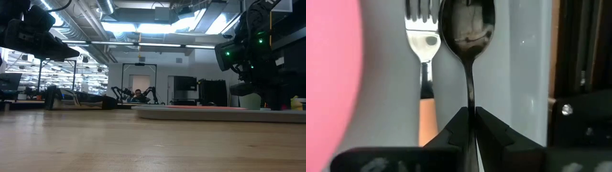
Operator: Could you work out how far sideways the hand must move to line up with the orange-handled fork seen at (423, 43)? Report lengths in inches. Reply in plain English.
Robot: 1.2 inches to the left to line up with the orange-handled fork seen at (423, 43).
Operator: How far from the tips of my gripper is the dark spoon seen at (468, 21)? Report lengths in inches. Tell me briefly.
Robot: 2.3 inches, roughly.
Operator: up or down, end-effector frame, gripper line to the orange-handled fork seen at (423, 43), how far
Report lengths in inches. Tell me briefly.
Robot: The orange-handled fork seen at (423, 43) is 1.8 inches up.
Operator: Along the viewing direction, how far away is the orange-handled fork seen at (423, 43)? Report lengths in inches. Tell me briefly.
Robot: I'd estimate 3.7 inches.
